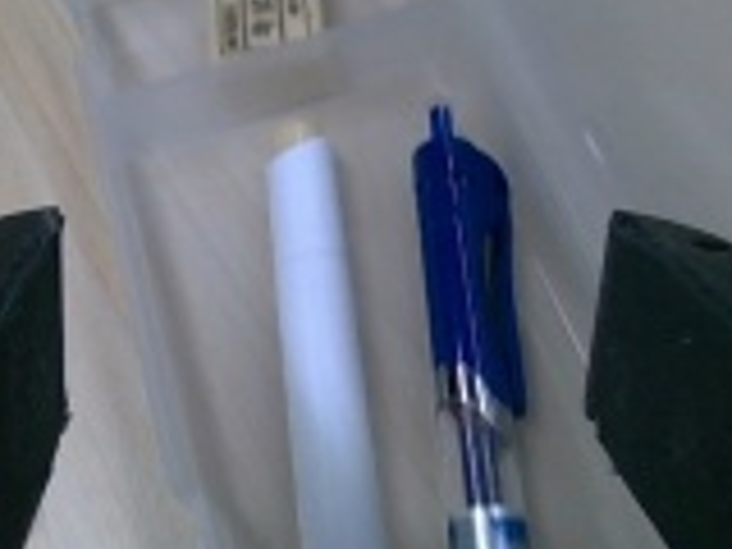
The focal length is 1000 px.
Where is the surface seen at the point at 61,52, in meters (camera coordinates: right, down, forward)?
(-0.066, -0.048, 0.206)

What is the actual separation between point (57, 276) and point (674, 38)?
0.090 metres

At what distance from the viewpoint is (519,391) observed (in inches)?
6.49

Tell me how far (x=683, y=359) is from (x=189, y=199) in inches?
4.69

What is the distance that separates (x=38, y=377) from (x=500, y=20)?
0.404 ft

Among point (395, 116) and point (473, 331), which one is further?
point (395, 116)

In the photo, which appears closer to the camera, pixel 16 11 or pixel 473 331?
pixel 473 331

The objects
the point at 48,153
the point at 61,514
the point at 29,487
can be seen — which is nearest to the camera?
the point at 29,487

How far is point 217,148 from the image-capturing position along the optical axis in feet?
0.638

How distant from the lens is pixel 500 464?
15.7 cm

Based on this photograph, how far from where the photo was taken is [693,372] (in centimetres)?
8.8

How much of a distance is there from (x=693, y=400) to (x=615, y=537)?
0.079 metres

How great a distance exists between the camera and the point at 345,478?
0.157 meters

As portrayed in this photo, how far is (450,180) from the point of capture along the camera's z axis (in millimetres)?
176

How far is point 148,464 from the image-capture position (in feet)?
0.547

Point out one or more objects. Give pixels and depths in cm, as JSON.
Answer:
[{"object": "white stick", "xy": [340, 414], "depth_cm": 16.0}, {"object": "blue pen", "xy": [478, 414], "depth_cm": 16.0}]

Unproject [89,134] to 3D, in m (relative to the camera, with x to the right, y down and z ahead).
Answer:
(-0.057, -0.028, 0.197)

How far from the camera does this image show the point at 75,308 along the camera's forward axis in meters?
0.179
